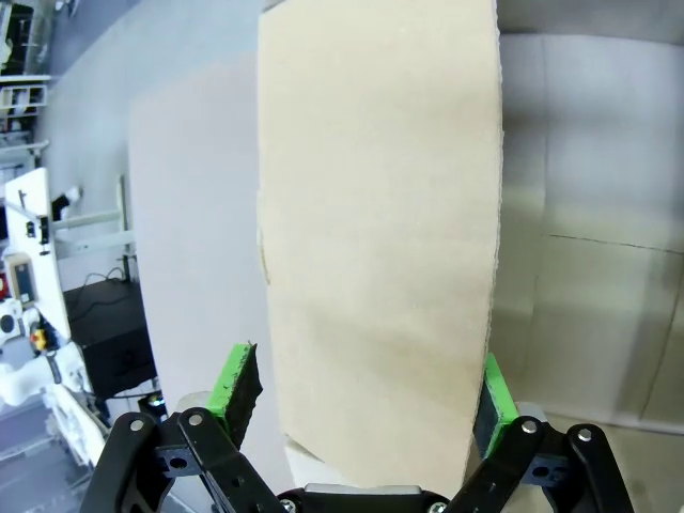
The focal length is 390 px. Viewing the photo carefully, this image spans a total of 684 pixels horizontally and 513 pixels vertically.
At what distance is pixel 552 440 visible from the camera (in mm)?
89

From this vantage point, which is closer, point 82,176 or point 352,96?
point 352,96

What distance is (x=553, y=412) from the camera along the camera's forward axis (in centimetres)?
22.3

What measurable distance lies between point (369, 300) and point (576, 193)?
5.51 inches

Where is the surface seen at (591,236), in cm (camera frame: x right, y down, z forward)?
(14.3, -1.4, 19.2)

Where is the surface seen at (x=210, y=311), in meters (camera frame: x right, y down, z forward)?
(-0.147, 0.055, 0.411)

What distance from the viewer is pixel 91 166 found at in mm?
2320

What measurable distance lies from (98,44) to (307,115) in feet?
9.758

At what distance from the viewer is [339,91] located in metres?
0.140

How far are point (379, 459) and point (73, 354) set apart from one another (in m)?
1.457

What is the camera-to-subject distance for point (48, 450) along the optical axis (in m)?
3.094

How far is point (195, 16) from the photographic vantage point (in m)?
1.497

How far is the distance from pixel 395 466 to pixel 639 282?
169mm

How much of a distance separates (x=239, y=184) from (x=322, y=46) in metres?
0.220

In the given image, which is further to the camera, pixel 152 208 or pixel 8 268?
pixel 8 268

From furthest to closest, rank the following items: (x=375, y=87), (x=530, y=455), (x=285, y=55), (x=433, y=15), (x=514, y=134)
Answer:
(x=514, y=134) > (x=285, y=55) > (x=375, y=87) > (x=433, y=15) > (x=530, y=455)

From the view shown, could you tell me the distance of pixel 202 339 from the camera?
1.423 ft

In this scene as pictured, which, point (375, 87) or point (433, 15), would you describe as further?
point (375, 87)

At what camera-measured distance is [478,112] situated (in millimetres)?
106

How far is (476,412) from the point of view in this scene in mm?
120

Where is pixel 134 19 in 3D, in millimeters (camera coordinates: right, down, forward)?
(-1256, -1455, 1779)

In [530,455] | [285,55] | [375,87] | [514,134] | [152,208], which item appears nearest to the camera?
[530,455]

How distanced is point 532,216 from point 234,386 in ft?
0.612
